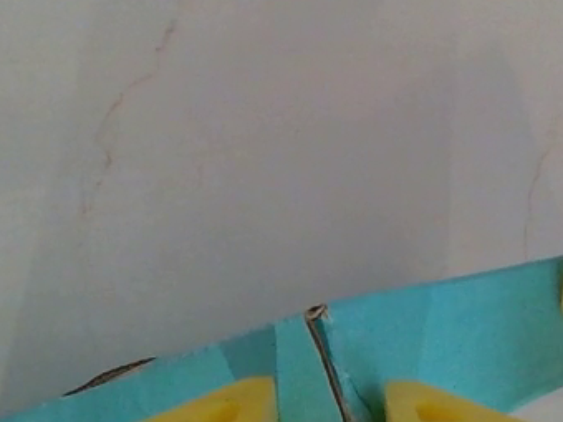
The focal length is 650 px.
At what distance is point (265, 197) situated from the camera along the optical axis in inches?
10.28

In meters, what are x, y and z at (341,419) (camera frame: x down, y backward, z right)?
(0.028, -0.089, 0.008)

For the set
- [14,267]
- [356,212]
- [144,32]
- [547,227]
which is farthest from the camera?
[547,227]

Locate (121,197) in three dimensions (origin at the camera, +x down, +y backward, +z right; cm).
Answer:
(-0.5, -21.9, -5.3)

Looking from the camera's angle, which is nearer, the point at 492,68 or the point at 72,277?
the point at 72,277

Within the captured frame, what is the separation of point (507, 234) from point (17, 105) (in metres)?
0.282

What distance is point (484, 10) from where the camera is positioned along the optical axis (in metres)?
0.440

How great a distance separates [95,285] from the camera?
0.675 feet

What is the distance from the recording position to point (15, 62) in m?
0.207

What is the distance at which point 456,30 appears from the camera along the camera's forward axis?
40.5 centimetres

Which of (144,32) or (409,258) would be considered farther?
(409,258)

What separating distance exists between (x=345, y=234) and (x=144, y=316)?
0.105 metres

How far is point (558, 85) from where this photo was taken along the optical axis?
19.40 inches

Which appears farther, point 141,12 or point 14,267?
point 141,12

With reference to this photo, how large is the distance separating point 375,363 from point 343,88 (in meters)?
0.232

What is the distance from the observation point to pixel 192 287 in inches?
9.01

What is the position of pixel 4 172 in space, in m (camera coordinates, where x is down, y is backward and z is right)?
(-0.011, -0.196, -0.082)

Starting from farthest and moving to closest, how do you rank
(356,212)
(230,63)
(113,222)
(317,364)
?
(356,212)
(230,63)
(113,222)
(317,364)

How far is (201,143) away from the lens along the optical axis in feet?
0.812

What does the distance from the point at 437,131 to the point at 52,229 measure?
228 millimetres

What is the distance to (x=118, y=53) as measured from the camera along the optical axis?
23.3 centimetres

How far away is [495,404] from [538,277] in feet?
0.099

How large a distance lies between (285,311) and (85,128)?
10.1cm
